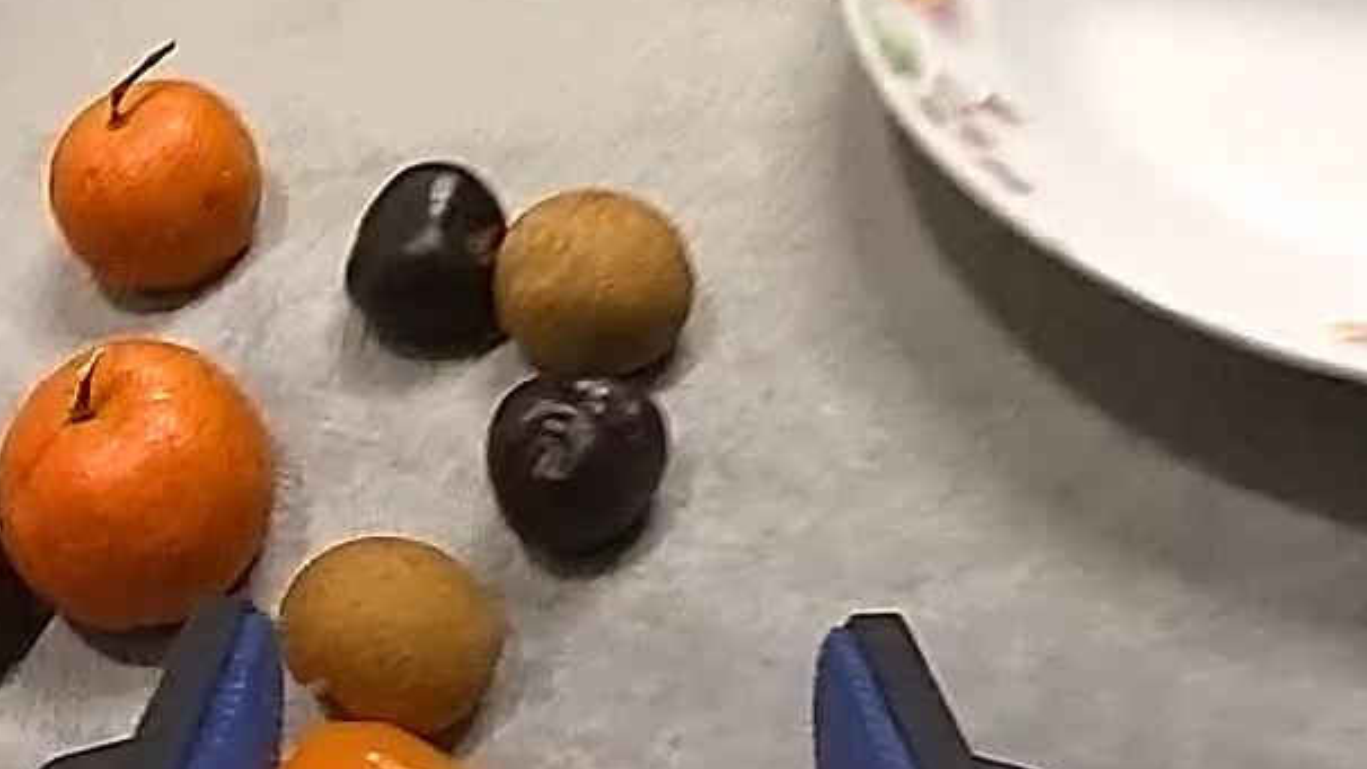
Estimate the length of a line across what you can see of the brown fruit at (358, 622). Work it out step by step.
Actual size: about 2.8 cm
Opposite edges: (279, 604), (497, 655)
Size in the image = sqrt((497 - 279)^2 + (655 - 604)^2) = 224 px
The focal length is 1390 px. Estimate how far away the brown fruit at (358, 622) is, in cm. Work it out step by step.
Depth = focal length * actual size / size in the image = 1390 * 2.8 / 224 = 17.4 cm
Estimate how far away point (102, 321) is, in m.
0.235
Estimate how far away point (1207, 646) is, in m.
0.151
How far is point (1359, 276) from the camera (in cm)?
17.5
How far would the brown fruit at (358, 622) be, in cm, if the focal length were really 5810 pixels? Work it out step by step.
Depth = focal length * actual size / size in the image = 5810 * 2.8 / 224 = 72.6 cm
